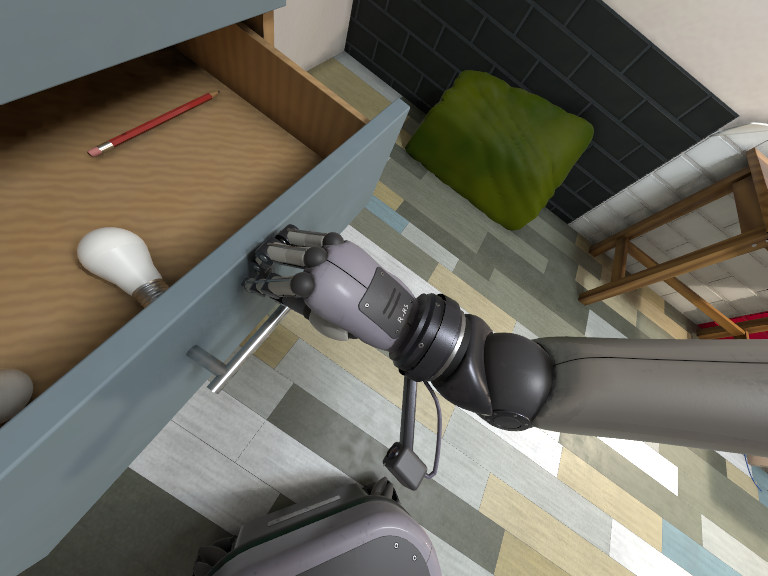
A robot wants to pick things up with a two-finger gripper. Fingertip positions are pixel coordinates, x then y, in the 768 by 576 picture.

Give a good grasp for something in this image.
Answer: [[141, 112], [176, 134]]

